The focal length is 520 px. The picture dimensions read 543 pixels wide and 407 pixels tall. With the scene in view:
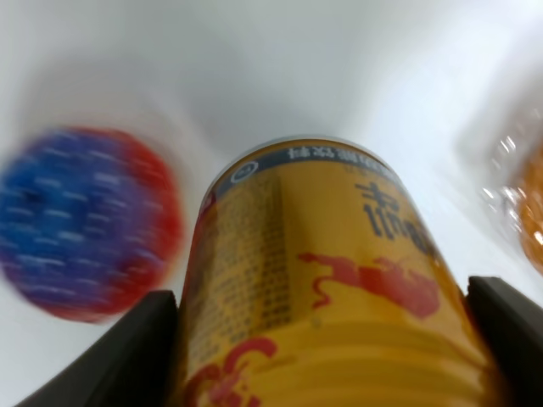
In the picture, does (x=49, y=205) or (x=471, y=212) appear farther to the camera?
(x=471, y=212)

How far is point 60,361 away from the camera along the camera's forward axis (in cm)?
24.2

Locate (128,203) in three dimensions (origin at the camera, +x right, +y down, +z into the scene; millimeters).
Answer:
(-49, 0, 175)

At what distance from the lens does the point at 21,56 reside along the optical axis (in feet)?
0.646

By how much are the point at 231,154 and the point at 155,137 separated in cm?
3.1

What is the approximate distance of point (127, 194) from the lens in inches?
6.87

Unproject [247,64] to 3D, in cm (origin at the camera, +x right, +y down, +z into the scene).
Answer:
(-1.0, -5.5, 20.1)

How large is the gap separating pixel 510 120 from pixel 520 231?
0.050 metres

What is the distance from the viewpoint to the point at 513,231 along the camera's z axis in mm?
227

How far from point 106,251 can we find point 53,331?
8.6 centimetres

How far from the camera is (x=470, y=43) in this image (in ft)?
0.662

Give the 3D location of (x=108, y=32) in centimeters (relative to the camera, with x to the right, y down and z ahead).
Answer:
(-6.2, -6.4, 19.5)

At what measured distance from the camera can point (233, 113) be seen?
20.6 centimetres

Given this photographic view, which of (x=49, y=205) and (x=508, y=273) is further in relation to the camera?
(x=508, y=273)

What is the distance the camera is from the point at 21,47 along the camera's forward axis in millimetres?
196

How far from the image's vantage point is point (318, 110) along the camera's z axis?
20.6 cm

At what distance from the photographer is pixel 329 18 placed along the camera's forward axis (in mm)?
198

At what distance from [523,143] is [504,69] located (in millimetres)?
32

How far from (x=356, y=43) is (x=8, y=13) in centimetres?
13.0

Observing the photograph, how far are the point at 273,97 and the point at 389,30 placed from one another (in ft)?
0.167
